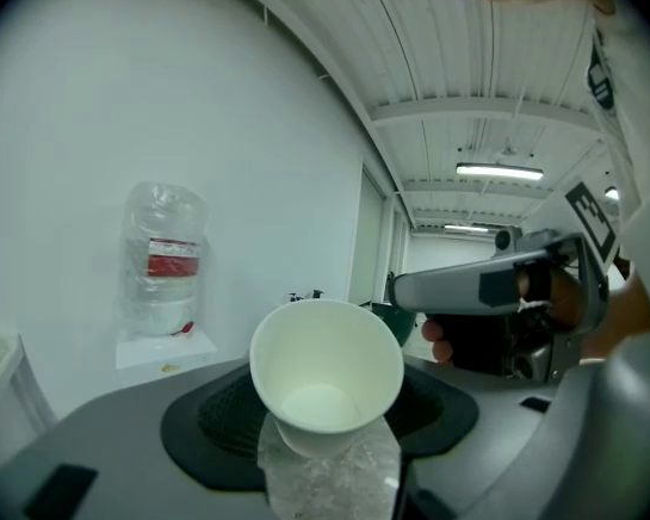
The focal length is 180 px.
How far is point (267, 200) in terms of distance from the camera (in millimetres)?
959

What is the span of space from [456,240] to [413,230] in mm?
1284

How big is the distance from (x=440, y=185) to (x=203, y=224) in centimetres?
359.2

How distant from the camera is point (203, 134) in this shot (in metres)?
0.613

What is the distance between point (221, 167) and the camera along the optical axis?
71.2cm

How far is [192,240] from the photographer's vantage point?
1.511 feet

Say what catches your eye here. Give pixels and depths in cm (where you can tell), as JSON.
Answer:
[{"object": "dispenser", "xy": [160, 280], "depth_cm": 36.6}, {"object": "empty cup", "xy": [323, 370]}]

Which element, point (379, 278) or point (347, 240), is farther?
point (379, 278)

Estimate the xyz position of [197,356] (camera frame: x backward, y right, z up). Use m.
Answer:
(-0.411, -0.370, -0.272)

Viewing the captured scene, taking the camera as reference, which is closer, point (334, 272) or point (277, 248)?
point (277, 248)

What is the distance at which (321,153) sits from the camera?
1.328 metres

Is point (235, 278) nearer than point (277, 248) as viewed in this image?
Yes

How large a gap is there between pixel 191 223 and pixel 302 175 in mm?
888

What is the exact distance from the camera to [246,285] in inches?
34.55

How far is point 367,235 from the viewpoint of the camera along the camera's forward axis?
2.750 metres

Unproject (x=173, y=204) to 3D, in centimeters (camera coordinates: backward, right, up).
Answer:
(-39.3, -40.6, 15.7)

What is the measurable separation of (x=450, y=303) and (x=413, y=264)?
5.586 m

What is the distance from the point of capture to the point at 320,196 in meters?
1.364
